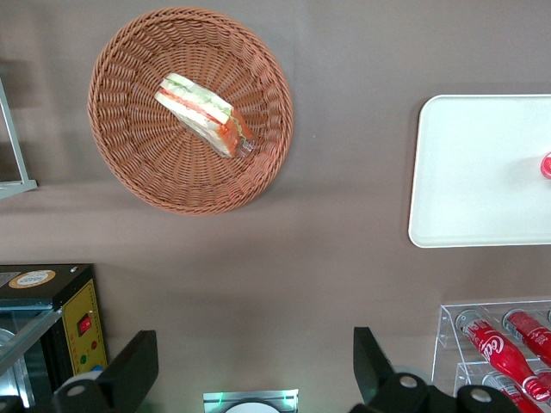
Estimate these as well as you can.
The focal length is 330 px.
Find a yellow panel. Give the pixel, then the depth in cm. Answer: (84, 331), 56 cm
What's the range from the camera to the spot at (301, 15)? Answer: It's about 50 cm away.
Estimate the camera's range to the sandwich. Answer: 43 cm.
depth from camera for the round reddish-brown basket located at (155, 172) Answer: Roughly 55 cm.
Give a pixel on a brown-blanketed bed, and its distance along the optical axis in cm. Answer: This image doesn't seem to have a brown-blanketed bed in it.
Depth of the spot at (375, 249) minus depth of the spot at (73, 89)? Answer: The gap is 9 cm.
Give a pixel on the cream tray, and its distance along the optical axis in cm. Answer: (474, 172), 58 cm
